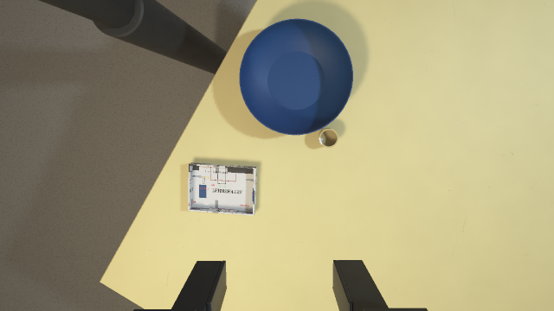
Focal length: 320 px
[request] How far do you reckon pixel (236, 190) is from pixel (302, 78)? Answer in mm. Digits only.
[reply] 217
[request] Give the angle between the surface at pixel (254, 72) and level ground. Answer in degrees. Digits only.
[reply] 40
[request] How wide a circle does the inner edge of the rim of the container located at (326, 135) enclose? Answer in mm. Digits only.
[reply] 26
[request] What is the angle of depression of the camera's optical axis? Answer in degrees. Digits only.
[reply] 80
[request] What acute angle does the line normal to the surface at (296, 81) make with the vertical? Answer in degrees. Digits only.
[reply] 0
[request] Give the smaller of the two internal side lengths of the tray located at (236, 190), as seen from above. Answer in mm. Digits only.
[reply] 77
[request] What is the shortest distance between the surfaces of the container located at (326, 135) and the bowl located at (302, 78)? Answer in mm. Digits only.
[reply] 11
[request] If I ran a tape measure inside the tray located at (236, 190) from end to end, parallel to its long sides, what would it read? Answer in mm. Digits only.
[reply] 108
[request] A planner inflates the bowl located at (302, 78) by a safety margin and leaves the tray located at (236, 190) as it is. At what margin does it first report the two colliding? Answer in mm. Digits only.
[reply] 75
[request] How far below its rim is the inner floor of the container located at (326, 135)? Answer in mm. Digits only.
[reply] 18
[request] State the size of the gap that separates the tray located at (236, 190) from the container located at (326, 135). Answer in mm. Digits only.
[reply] 112
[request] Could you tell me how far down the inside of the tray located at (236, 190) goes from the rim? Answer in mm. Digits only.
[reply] 15
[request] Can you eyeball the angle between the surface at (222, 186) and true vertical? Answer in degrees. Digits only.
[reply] 90
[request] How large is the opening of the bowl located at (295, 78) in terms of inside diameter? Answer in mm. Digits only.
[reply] 163
